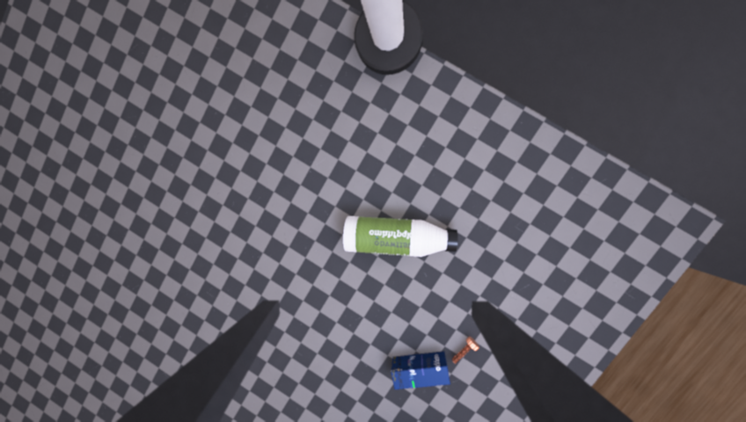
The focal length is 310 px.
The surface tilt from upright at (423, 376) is 90°.
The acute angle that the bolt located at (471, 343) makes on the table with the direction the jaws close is 49°.
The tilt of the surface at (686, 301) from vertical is 0°.
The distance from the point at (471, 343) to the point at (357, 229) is 22 cm.
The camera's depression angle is 80°.
